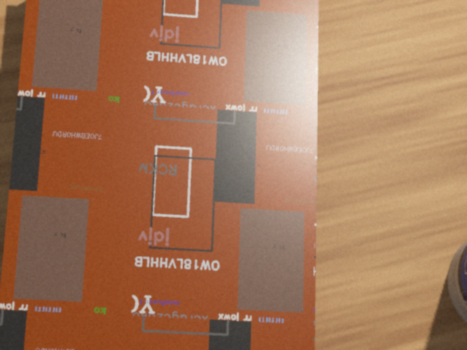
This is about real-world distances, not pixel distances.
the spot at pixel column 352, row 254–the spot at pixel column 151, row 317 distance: 101 millimetres
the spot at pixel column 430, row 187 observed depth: 499 millimetres
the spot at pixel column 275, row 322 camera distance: 447 millimetres
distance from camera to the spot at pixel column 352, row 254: 486 millimetres
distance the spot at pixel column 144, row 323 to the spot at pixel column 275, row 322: 54 millimetres
